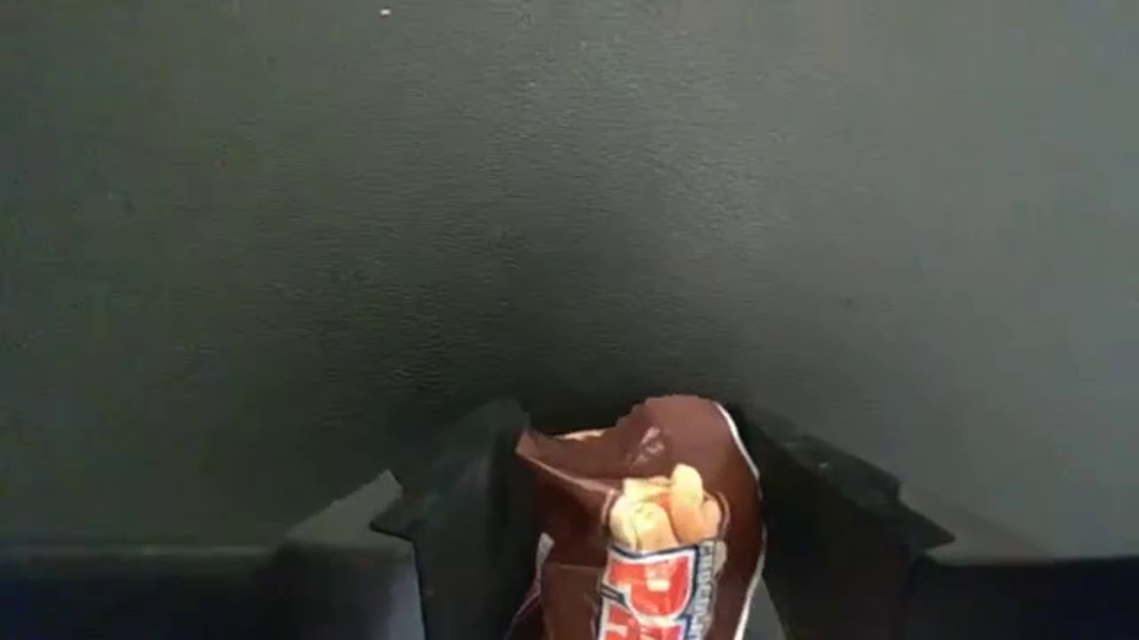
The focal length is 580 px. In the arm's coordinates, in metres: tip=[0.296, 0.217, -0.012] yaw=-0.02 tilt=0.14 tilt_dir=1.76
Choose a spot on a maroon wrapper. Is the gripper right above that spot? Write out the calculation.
Maroon wrapper: pixel (646, 514)
Where the gripper would land: (626, 419)
Error right in the image ≈ 0.000 m
Error up in the image ≈ 0.003 m
Image right, in the arm's axes = (cos(yaw), sin(yaw)) = (cos(-0.02), sin(-0.02)) = (1.000, -0.020)
Image up, in the arm's axes = (-sin(yaw), cos(yaw)) = (0.020, 1.000)
Move = error right × image right + error up × image up = 0.000 × (1.000, -0.020) + 0.003 × (0.020, 1.000) = (0.000, 0.003) m
Target = tip + move = (0.296, 0.217) + (0.000, 0.003) = (0.296, 0.220) m
Length of the move = √(0.000² + 0.003²) = 0.003 m
Lined up (within 0.02 m)? 0.003 < 0.02, so yes
